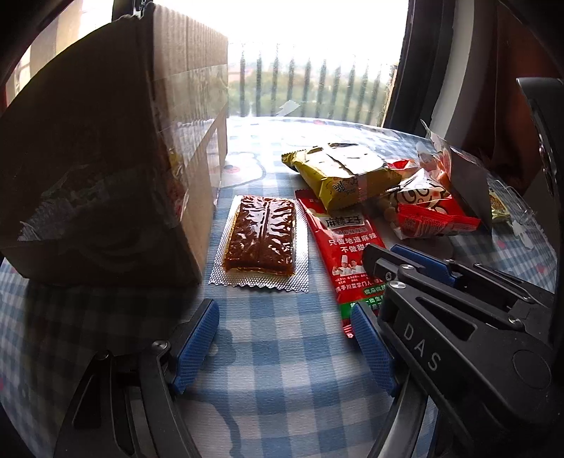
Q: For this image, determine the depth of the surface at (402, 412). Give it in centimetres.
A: 4 cm
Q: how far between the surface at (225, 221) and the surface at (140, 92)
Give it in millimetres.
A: 135 mm
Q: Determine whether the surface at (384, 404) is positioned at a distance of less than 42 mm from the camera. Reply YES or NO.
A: NO
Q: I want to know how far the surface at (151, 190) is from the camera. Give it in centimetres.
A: 7 cm
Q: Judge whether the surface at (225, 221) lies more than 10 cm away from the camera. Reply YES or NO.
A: YES
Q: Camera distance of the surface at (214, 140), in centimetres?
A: 15 cm
